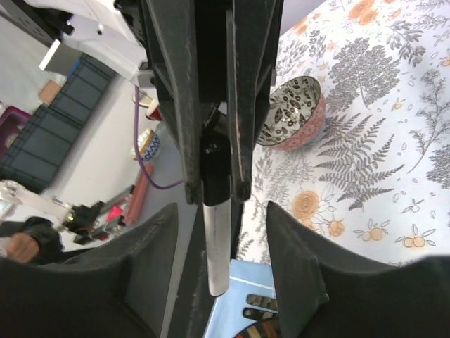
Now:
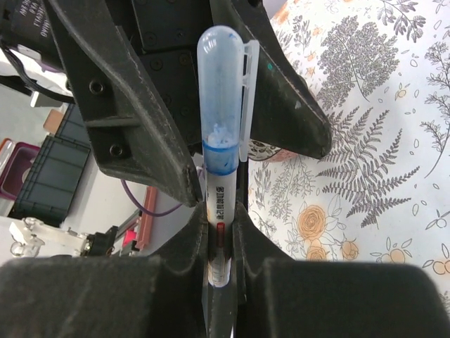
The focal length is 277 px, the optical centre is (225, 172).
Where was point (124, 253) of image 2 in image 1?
[108, 228]
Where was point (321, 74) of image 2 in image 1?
[330, 82]
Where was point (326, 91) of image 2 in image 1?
[333, 98]
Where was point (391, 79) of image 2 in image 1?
[391, 93]
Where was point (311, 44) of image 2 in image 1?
[324, 56]
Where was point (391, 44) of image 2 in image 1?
[394, 66]
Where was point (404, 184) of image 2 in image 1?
[390, 178]
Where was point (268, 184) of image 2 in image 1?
[269, 172]
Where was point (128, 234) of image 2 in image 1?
[115, 210]
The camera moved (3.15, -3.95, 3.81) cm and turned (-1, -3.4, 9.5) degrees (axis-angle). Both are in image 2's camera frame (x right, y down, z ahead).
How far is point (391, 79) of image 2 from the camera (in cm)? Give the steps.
Match in image 1: (391, 93)
Lens distortion: small
Without the rotation = (391, 93) rotated by (1, 3.4, -9.5) degrees = (399, 56)
Parallax in y = 56 - 79 = -23 px
Pixels from centre = 56 - 172 = -116 px
Depth = (focal length × move down - pixels from centre × move ahead) / parallax = (277 × (-3.95) - (-116) × 3.81) / (-23) = (-1094.15 - (-441.96)) / (-23) = -652.19 / (-23) = 28.4 cm
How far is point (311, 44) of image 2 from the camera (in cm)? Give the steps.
Match in image 1: (324, 56)
Lens distortion: small
Without the rotation = (324, 56) rotated by (1, 3.4, -9.5) degrees = (322, 31)
Parallax in y = 31 - 44 = -13 px
Pixels from centre = 31 - 172 = -141 px
Depth = (focal length × move down - pixels from centre × move ahead) / parallax = (277 × (-3.95) - (-141) × 3.81) / (-13) = (-1094.15 - (-537.21)) / (-13) = -556.94 / (-13) = 42.8 cm
